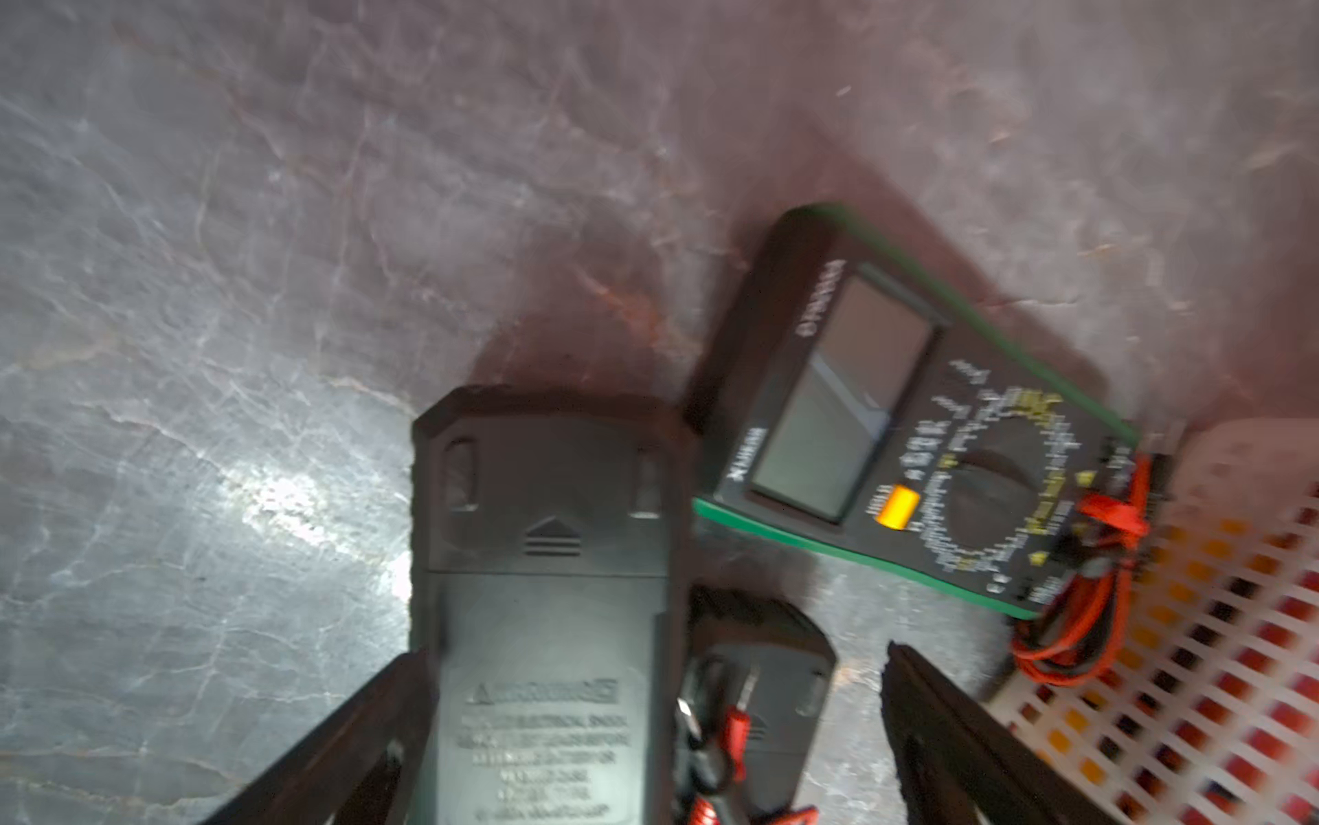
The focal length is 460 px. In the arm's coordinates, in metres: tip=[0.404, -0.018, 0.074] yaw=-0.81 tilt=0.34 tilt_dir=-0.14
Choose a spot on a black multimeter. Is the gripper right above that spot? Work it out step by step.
Black multimeter: pixel (548, 573)
Spot straight below the gripper: (641, 629)
Offset right in the picture ≈ -0.019 m
Offset up in the picture ≈ 0.014 m
Picture right, in the arm's axes = (cos(yaw), sin(yaw)) = (cos(-0.81), sin(-0.81)) = (0.689, -0.724)
Picture up, in the arm's axes = (-sin(yaw), cos(yaw)) = (0.724, 0.689)
Move = offset right × picture right + offset up × picture up = -0.019 × (0.689, -0.724) + 0.014 × (0.724, 0.689) = (-0.003, 0.023) m
Target = tip + move = (0.404, -0.018) + (-0.003, 0.023) = (0.401, 0.005) m
Distance to move = √((-0.003)² + 0.023²) = 0.023 m
Lined up (within 0.02 m)? 0.023 ≥ 0.02, so no
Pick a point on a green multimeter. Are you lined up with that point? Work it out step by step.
Green multimeter: pixel (892, 430)
Spot straight below the gripper: (641, 629)
Offset right in the picture ≈ 0.083 m
Offset up in the picture ≈ 0.032 m
Picture right, in the arm's axes = (cos(yaw), sin(yaw)) = (cos(-0.81), sin(-0.81)) = (0.689, -0.724)
Picture up, in the arm's axes = (-sin(yaw), cos(yaw)) = (0.724, 0.689)
Move = offset right × picture right + offset up × picture up = 0.083 × (0.689, -0.724) + 0.032 × (0.724, 0.689) = (0.080, -0.038) m
Target = tip + move = (0.404, -0.018) + (0.080, -0.038) = (0.484, -0.056) m
Distance to move = √(0.080² + (-0.038)²) = 0.089 m
Lined up (within 0.02 m)? 0.089 ≥ 0.02, so no
